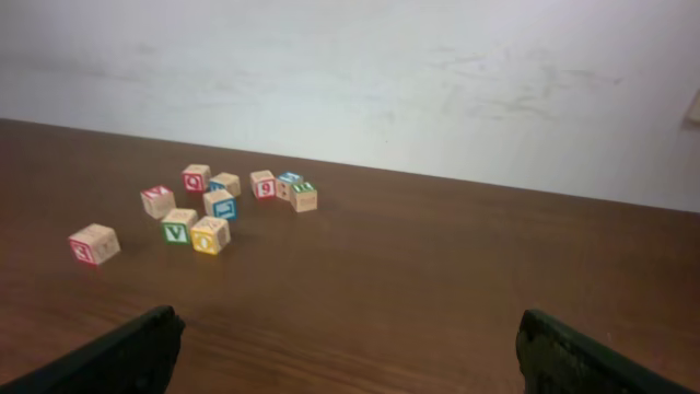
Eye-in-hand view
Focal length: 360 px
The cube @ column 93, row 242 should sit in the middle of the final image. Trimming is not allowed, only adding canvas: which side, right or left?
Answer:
left
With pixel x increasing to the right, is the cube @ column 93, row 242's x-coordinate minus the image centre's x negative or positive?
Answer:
negative
